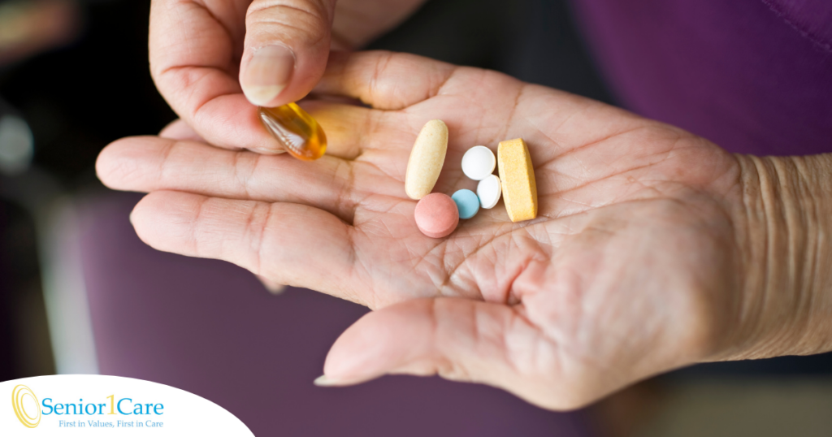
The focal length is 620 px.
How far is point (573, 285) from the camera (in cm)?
12.2
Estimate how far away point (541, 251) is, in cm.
13.8
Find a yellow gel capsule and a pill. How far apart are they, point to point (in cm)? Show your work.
Yellow gel capsule: at (295, 131), depth ≈ 15.1 cm
Pill: at (517, 179), depth ≈ 14.7 cm
Offset across the image ≈ 5.5 cm
Depth offset = 15.1 − 14.7 = 0.4 cm
Total distance = √(offset across the image² + depth offset²) = √(5.5² + 0.4²) = 5.5 cm
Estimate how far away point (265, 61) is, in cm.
14.5
